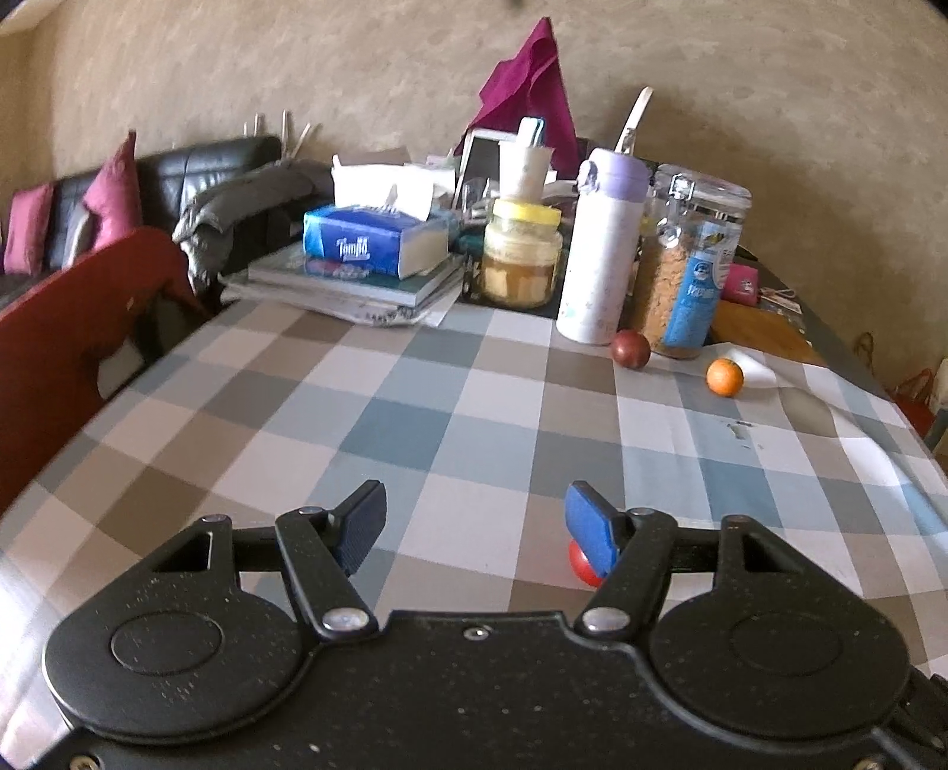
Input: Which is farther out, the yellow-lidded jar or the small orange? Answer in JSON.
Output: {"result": "yellow-lidded jar"}
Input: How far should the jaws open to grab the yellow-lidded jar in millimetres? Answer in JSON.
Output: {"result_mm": 83}
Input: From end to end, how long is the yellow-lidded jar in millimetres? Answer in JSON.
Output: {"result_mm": 116}
